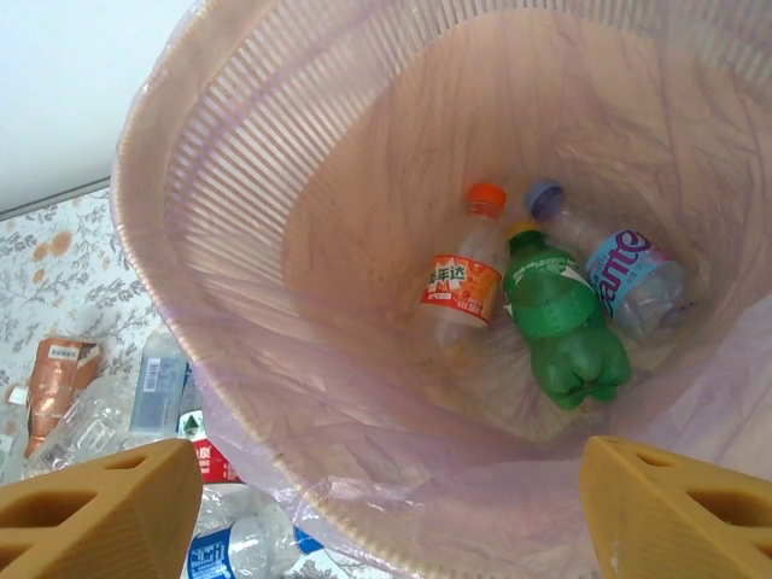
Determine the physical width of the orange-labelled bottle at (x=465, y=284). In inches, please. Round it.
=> 2 inches
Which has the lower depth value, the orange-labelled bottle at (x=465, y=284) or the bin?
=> the bin
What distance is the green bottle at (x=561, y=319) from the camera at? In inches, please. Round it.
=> 13 inches
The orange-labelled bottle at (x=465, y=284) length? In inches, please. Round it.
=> 6 inches
